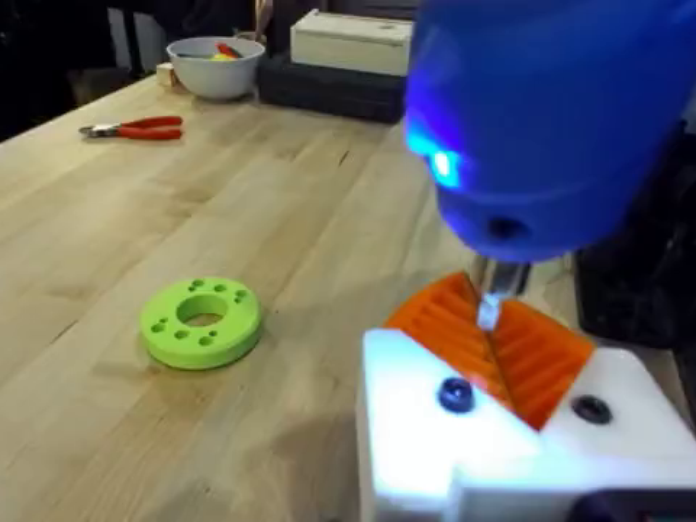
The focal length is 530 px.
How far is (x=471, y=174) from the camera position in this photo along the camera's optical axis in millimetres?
86

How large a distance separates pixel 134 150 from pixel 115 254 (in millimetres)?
243

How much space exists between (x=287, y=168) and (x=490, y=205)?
0.58 metres

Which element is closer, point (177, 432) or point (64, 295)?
point (177, 432)

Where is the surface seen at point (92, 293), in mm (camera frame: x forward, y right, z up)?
(435, -213, -27)

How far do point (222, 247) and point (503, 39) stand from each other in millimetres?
455

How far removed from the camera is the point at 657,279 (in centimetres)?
45.3

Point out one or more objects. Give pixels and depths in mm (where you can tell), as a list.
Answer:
- white bowl [215, 65]: 782 mm
- white angular plastic holder [515, 434]

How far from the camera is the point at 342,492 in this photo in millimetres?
303

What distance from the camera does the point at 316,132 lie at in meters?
0.76

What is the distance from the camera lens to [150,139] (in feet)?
2.31

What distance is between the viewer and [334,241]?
1.721ft

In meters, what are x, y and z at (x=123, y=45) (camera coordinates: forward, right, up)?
(2.714, -1.156, 1.111)

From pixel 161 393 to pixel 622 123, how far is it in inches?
13.39

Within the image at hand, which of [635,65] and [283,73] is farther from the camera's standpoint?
[283,73]

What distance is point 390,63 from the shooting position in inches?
31.22

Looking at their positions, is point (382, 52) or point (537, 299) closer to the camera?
point (537, 299)

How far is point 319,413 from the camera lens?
0.35m
